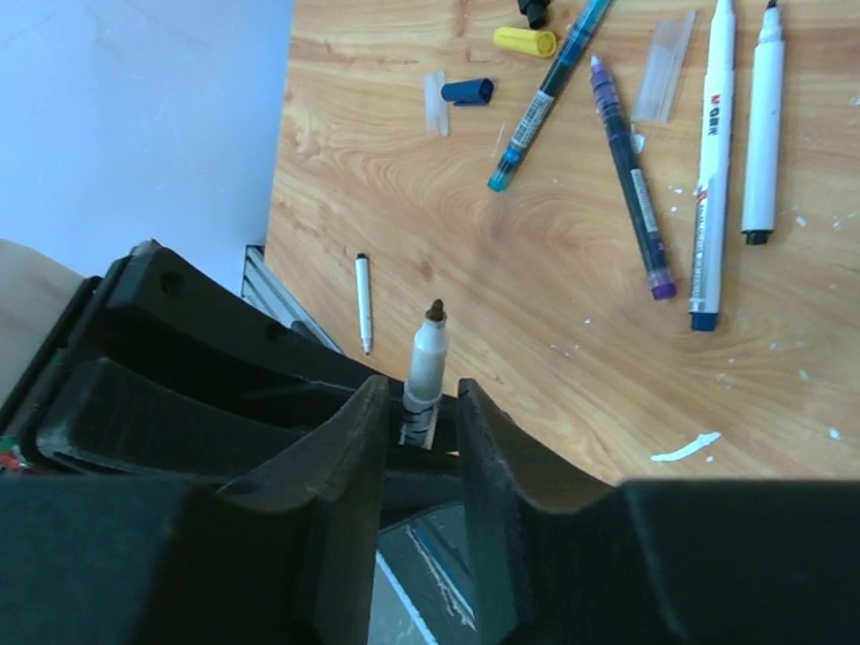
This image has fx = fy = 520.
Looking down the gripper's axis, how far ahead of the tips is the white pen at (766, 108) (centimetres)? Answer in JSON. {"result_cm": 9.6}
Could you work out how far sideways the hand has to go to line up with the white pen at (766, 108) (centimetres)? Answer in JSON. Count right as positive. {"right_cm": 12.8}
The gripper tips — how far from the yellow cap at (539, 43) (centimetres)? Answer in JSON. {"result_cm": 21.2}
